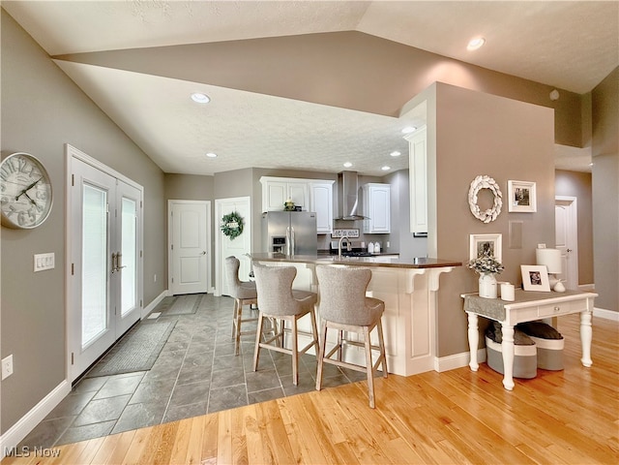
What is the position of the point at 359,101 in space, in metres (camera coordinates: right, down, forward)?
(0.56, -1.49, 2.86)

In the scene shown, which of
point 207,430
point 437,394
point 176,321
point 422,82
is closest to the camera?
point 207,430

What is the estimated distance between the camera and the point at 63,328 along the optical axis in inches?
82.0

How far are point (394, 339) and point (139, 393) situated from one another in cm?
226

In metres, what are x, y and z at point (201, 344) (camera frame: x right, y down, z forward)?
(-1.30, 1.35, 3.05)

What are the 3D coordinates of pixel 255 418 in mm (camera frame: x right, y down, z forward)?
(-384, 1333, 1807)

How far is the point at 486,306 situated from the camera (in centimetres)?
226

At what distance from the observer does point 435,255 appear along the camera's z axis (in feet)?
8.02

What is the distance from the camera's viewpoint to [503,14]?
101 inches

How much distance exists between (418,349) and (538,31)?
12.1 feet

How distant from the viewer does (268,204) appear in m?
5.00

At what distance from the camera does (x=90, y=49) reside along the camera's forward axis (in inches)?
81.4

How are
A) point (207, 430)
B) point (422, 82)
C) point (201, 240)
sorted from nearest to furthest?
point (207, 430) < point (422, 82) < point (201, 240)

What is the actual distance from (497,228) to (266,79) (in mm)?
2851

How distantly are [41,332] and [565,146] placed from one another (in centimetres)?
669

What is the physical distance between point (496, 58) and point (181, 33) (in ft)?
11.8

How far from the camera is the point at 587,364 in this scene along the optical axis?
2465 mm

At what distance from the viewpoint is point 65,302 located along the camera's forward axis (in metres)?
2.10

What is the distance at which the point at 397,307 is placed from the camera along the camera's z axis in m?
2.37

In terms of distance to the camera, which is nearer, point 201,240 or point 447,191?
point 447,191

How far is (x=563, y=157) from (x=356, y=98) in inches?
168

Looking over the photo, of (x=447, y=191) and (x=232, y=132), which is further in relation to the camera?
(x=232, y=132)

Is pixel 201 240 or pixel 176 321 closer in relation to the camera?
pixel 176 321
